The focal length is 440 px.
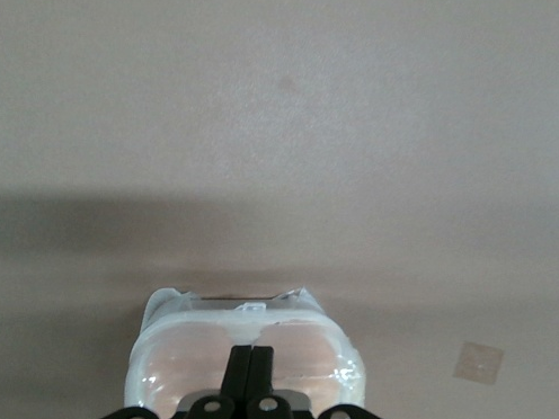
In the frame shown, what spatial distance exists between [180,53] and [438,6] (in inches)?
5.55

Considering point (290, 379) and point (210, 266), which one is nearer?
point (290, 379)

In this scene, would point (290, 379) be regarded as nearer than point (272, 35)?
Yes

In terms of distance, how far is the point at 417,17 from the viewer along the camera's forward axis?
23.4 cm

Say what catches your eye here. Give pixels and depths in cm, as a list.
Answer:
- box (184,358): 18.5 cm

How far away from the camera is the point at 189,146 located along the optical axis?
0.722ft

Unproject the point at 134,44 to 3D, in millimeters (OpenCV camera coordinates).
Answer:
(-70, -80, 210)

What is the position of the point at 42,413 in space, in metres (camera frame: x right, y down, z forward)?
(-0.121, 0.104, 0.221)

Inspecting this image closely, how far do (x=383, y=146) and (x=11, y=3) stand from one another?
19.4 centimetres

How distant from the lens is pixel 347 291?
244mm

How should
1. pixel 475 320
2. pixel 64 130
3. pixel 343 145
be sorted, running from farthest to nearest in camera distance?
pixel 475 320, pixel 343 145, pixel 64 130

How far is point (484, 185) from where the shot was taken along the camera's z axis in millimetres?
252

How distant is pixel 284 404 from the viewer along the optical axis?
118 millimetres

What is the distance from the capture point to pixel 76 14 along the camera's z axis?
8.03 inches

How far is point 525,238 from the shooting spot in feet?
0.855

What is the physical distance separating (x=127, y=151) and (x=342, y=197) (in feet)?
0.371

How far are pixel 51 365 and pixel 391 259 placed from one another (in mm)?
187

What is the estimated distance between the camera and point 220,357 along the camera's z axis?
0.615 feet
